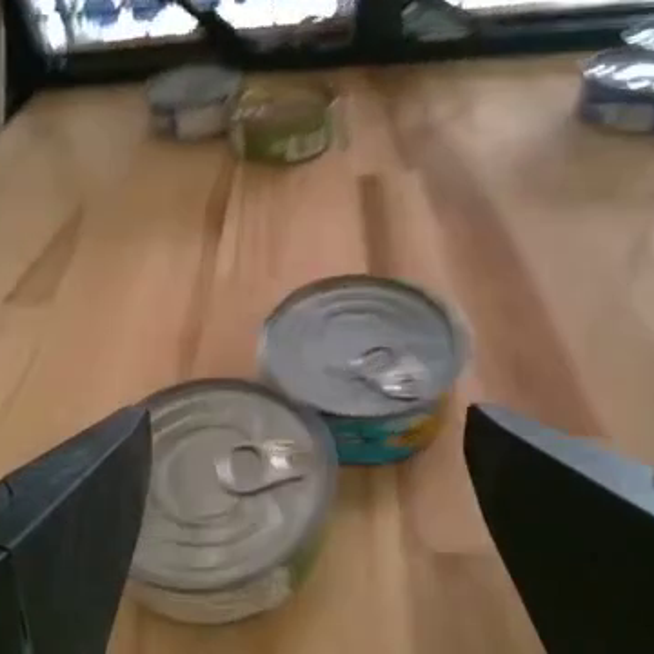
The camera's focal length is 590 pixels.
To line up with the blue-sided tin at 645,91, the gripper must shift right.
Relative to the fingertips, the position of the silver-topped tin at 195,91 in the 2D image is higher.
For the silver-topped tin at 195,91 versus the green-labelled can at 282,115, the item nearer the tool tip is the green-labelled can.
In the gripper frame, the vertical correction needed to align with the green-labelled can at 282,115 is 0.05 meters up.
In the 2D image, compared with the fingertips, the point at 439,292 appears higher.
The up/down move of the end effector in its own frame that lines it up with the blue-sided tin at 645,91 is 0.07 meters up.
